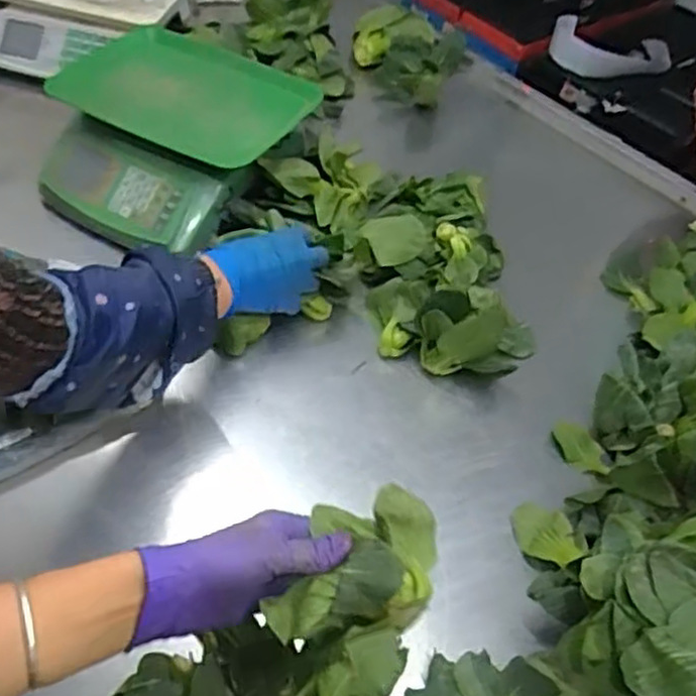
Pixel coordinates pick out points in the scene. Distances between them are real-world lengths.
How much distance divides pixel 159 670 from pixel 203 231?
522 mm

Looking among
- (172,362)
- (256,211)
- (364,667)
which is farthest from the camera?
(256,211)

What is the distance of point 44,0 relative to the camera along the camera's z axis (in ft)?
3.414

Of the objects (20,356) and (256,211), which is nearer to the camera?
(20,356)

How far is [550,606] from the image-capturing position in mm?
593

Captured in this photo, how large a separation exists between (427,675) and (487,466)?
22.2 centimetres

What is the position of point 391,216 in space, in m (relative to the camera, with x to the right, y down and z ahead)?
(0.051, -0.155, 0.880)

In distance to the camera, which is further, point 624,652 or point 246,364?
point 246,364

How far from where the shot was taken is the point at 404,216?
884 millimetres

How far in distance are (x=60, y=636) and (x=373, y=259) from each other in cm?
54.7

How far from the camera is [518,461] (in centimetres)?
73.6

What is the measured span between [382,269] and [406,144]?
17.40 inches

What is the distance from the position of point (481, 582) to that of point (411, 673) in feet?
0.346

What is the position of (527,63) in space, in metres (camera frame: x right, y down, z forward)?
(0.400, -0.637, 1.706)

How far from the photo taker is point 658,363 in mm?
735

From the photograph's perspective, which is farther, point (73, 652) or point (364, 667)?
point (364, 667)

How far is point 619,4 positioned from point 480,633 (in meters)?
1.671

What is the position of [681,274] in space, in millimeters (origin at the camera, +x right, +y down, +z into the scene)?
(404, -88, 918)

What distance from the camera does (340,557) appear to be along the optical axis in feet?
1.556

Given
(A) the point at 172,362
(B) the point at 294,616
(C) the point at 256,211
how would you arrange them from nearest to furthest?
(B) the point at 294,616 → (A) the point at 172,362 → (C) the point at 256,211

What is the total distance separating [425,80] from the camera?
3.788 ft

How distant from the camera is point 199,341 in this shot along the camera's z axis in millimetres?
660

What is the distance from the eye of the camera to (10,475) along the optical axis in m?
0.647
